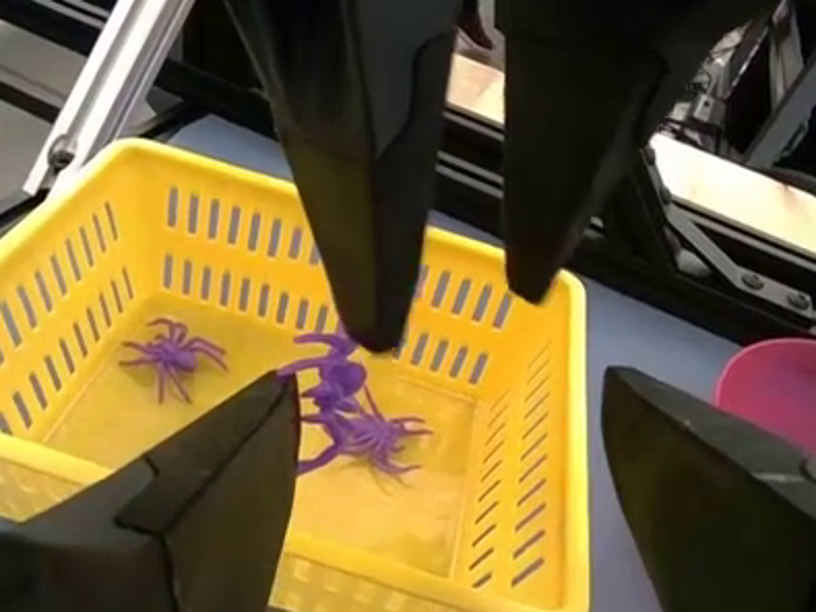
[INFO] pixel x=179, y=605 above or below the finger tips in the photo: Below
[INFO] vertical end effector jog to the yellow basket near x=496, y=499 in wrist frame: Down 2.5 in
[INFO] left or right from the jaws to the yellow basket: Right
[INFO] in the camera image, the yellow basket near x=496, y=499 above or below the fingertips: Below
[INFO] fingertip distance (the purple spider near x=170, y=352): 5.3 in
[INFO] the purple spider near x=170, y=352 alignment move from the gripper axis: Left 3.2 in, down 1.5 in
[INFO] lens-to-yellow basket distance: 7.4 in
